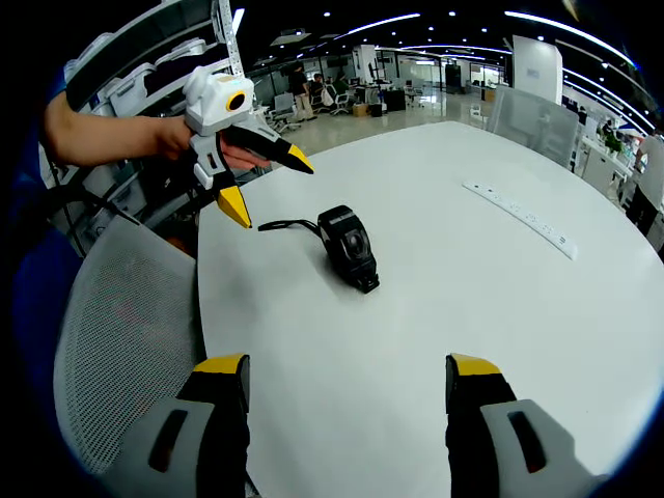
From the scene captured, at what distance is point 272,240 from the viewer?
385mm

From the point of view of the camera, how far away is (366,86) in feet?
13.522

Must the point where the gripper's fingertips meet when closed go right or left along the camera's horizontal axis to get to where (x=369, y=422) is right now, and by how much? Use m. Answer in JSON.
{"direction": "right", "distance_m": 0.024}

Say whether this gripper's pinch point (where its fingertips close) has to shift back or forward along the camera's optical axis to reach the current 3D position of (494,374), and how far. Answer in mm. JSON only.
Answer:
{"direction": "back", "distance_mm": 59}

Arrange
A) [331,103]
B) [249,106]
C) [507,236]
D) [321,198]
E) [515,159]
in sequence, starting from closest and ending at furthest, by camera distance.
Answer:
1. [249,106]
2. [507,236]
3. [321,198]
4. [515,159]
5. [331,103]

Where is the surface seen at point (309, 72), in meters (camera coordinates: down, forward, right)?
(-4.988, 4.456, -0.851)

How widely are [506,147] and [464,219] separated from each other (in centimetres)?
56.9

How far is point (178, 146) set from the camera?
7.69 inches

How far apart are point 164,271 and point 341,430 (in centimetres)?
37.3

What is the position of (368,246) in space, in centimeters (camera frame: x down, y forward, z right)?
(-1.0, 26.5, 3.4)

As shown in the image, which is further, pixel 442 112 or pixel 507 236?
pixel 442 112

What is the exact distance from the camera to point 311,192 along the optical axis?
1.580 ft

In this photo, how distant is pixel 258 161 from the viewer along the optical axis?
26.0cm

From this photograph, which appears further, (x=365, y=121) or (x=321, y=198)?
(x=365, y=121)

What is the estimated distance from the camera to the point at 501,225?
317 millimetres

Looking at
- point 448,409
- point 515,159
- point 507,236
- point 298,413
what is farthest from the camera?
point 515,159

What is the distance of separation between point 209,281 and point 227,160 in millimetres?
213

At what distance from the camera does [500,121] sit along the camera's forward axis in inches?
26.94

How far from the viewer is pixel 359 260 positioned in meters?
0.265

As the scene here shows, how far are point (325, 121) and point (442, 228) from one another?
199.44 inches

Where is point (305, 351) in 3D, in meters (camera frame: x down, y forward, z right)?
(0.111, 0.234, -0.040)

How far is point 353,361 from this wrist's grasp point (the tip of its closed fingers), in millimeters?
107

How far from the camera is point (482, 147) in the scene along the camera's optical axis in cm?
57.1

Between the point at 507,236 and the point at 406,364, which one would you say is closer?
the point at 406,364

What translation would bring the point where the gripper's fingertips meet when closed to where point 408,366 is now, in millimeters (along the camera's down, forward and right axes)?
(56, 77, 67)

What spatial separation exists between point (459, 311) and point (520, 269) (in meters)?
0.136

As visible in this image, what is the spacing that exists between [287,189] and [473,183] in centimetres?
44.3
